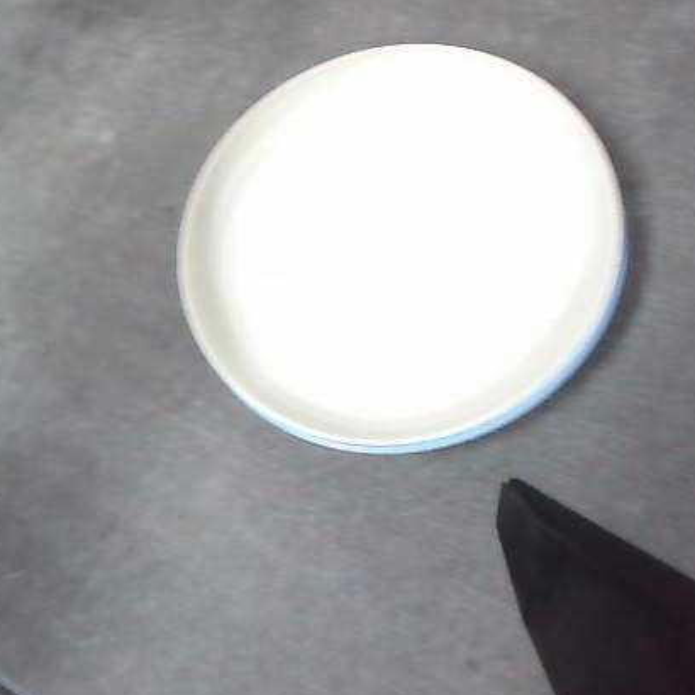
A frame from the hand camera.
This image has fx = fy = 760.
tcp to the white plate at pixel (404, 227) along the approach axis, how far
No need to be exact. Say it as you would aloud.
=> Eleven inches.
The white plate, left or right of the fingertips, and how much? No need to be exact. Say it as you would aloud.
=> Right: three inches.
